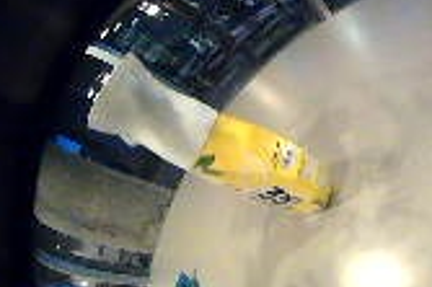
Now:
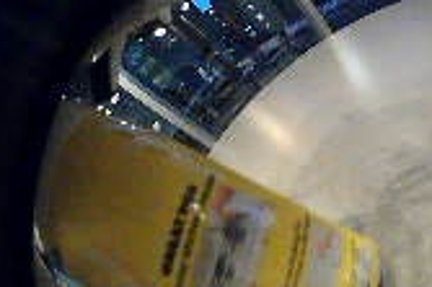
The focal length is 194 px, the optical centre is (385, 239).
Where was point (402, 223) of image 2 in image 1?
[338, 166]
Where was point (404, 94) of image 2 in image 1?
[355, 91]
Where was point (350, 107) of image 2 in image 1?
[323, 99]
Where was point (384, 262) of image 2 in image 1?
[328, 185]
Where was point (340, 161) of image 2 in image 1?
[313, 135]
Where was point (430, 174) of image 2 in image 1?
[355, 141]
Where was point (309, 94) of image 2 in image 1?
[298, 84]
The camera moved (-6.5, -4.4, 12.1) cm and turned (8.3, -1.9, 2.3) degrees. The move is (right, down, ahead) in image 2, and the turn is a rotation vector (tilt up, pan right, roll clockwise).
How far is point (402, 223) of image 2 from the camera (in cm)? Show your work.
Match in image 1: (338, 166)
Lens distortion: small
Without the rotation = (338, 166) rotated by (-8.3, 1.9, -2.3) degrees = (344, 199)
Parallax in x = 344 − 402 = -58 px
Pixels from centre = 344 − 385 = -41 px
Depth = (focal length × move right − pixels from centre × move ahead) ÷ parallax = (194 × (-6.5) − (-41) × 12.1) ÷ (-58) = (-1261 − (-496.1)) ÷ (-58) = -764.9 ÷ (-58) = 13.2 cm
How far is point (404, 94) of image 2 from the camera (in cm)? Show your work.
Match in image 1: (355, 91)
Lens distortion: too large to triangulate
Estimated depth ≈ 16.1 cm
